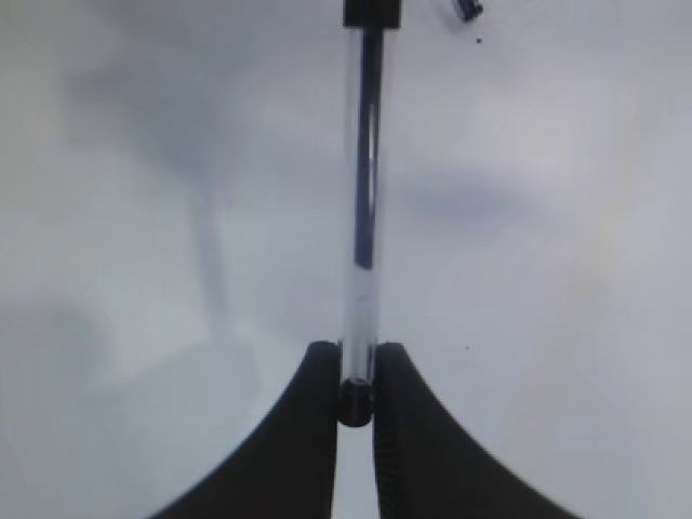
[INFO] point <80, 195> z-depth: 8.1 in
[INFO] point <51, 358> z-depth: 8.0 in
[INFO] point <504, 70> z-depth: 8.5 in
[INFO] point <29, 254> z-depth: 8.0 in
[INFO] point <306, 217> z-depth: 8.2 in
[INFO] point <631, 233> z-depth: 8.5 in
